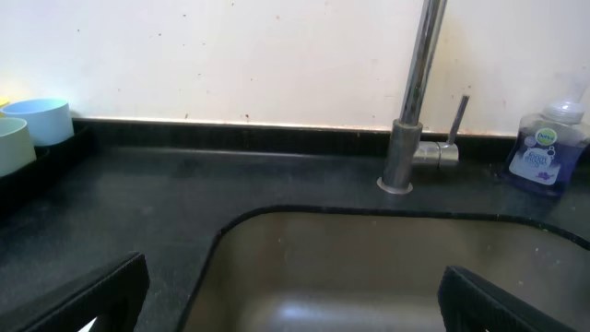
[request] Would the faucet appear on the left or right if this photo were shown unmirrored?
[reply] right
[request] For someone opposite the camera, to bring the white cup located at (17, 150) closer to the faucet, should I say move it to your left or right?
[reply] left
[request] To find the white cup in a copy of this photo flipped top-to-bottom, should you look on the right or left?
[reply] left
